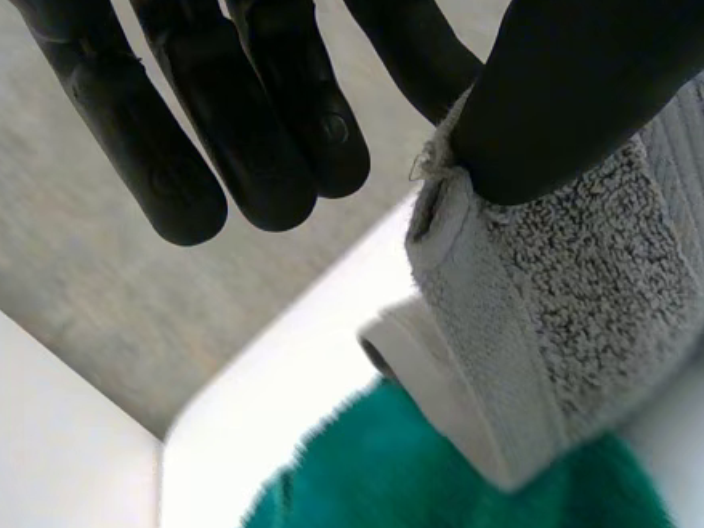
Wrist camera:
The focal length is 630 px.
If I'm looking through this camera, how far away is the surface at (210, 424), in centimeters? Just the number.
55.7
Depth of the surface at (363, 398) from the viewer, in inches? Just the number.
11.1
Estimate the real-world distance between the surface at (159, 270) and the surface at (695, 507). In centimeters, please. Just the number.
48.0
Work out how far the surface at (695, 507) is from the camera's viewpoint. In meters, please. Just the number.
0.219
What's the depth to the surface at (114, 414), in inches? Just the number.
22.6
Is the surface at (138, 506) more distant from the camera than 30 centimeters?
yep
